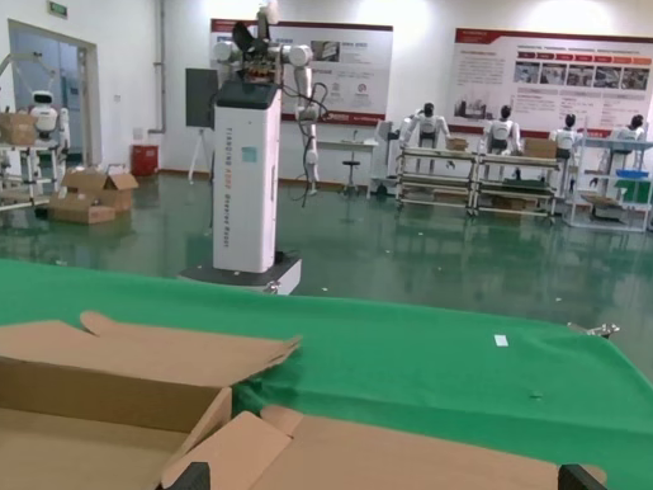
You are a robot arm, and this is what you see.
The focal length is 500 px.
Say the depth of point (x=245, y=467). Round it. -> 0.4 m
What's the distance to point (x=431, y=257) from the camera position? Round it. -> 4.3 m
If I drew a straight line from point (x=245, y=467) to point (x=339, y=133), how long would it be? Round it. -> 6.6 m
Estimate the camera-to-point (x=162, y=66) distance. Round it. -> 7.1 m
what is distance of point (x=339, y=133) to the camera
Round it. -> 6.7 m
